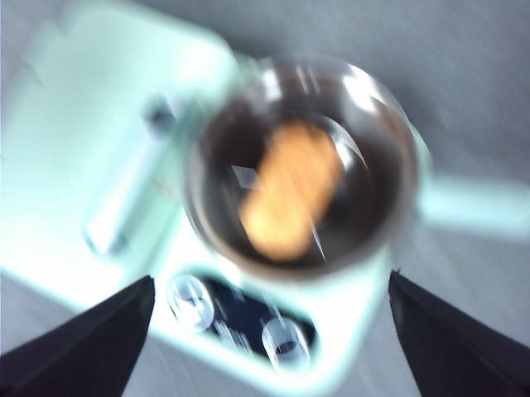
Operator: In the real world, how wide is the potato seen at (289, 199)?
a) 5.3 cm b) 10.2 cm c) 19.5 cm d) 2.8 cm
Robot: a) 5.3 cm
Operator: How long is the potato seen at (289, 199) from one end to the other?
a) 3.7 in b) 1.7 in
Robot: a) 3.7 in
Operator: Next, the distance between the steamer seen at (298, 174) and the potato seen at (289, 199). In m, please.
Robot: 0.018 m
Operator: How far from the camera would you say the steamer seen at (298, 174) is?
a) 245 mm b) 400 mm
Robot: a) 245 mm
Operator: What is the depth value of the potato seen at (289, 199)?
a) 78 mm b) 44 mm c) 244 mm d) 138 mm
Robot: c) 244 mm
